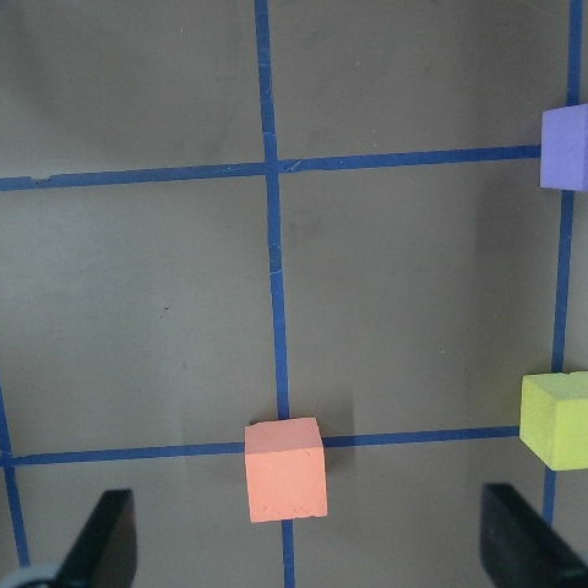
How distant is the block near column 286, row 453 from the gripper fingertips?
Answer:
Around 10.9 inches to the block near column 286, row 453.
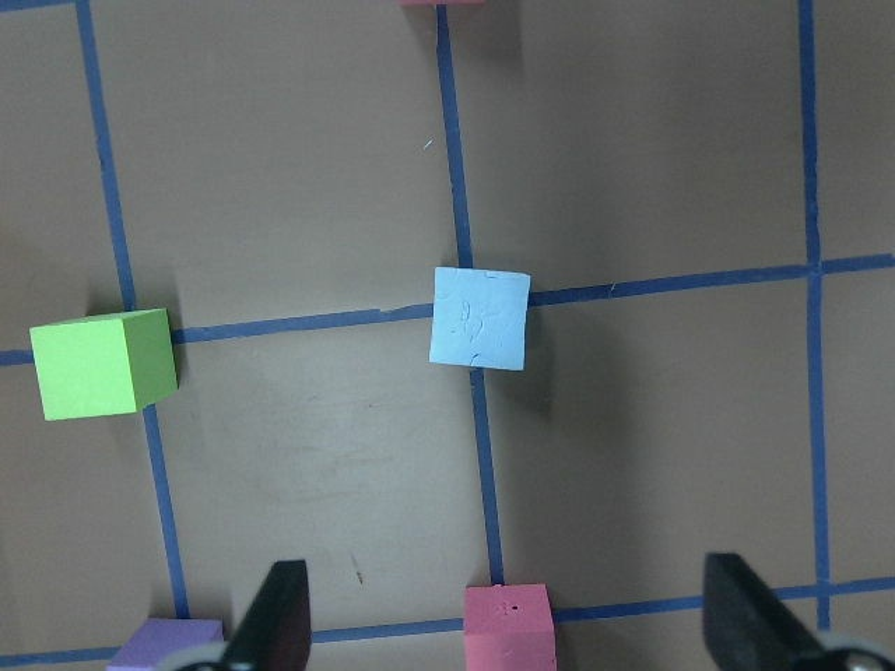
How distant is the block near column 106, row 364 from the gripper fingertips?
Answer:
Around 13.3 inches to the block near column 106, row 364.
